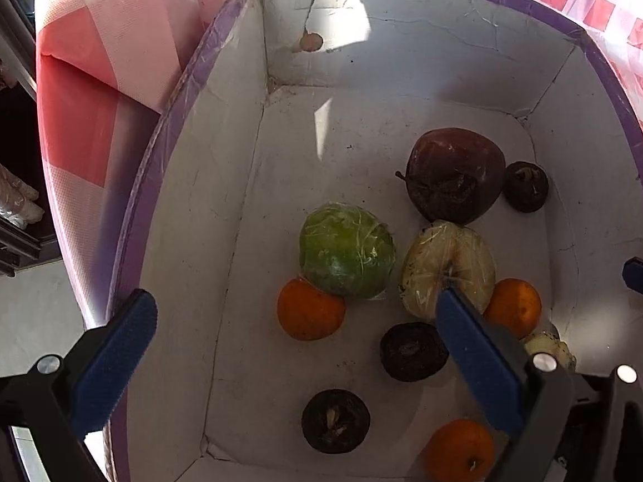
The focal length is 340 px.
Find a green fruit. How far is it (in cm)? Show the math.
Location: (346, 251)
Edge pixels: (299, 242), (394, 258)
Apparent size = √((394 − 299)² + (258 − 242)²) = 96 px
Actual size ≈ 5.3 cm
Distance from the camera = focal length × actual size ÷ apparent size = 340 × 5.3 ÷ 96 = 18.8 cm
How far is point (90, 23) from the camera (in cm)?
9.1
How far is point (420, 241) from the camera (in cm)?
18.6
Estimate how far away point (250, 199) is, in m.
0.239
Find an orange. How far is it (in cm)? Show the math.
Location: (309, 313)
Edge pixels: (277, 298), (339, 327)
Apparent size = √((339 − 277)² + (327 − 298)²) = 68 px
Actual size ≈ 3.8 cm
Distance from the camera = focal length × actual size ÷ apparent size = 340 × 3.8 ÷ 68 = 19.0 cm
